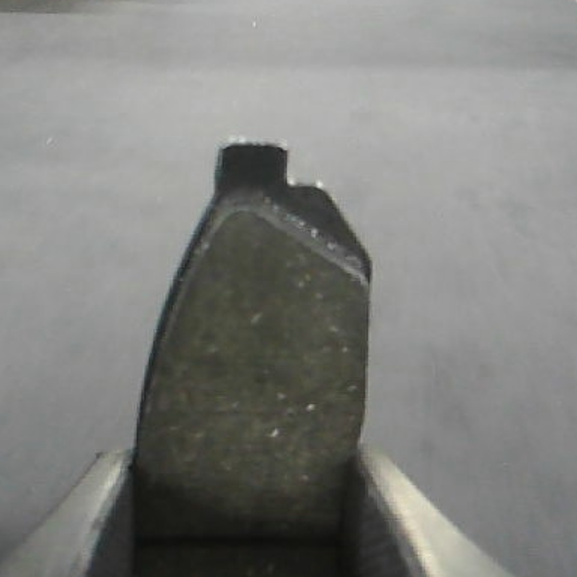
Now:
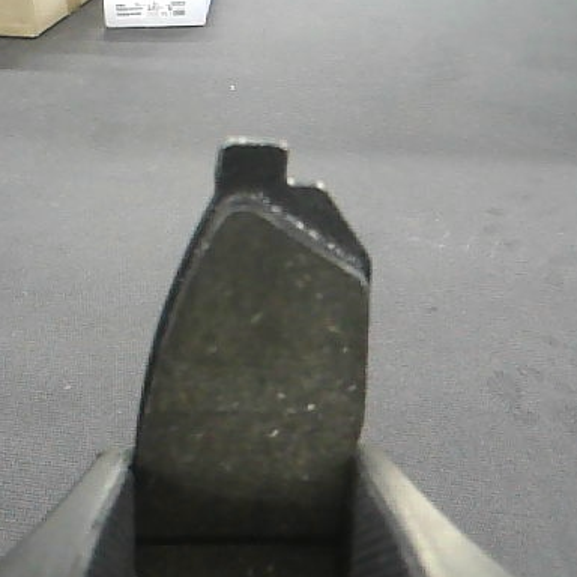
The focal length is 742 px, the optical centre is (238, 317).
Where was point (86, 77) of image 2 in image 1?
[132, 17]
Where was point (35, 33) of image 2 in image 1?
out of view
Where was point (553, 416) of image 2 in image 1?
[497, 207]
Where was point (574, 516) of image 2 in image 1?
[506, 253]
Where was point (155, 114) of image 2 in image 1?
[193, 42]
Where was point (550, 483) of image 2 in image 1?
[492, 239]
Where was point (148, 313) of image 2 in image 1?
[206, 160]
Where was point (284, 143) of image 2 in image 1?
[299, 59]
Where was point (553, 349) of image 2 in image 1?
[500, 174]
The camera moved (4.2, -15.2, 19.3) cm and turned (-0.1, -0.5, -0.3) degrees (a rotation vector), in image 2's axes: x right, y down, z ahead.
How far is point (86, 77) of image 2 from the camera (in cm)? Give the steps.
Same point in image 1: (132, 17)
Lens distortion: small
With the camera's turn undone = (132, 17) rotated by (0.1, 0.5, 0.3) degrees = (140, 15)
Shift in y = 15 - 77 = -62 px
Pixels from centre = 15 - 317 = -302 px
Depth = (focal length * move down - pixels from centre * move ahead) / shift = (742 * (-15.2) - (-302) * 19.3) / (-62) = (-11278.4 - (-5828.6)) / (-62) = -5449.8 / (-62) = 87.9 cm
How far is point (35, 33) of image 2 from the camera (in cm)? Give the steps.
Same point in image 1: out of view, so can't triangulate
Depth by eye ~ 101.1 cm
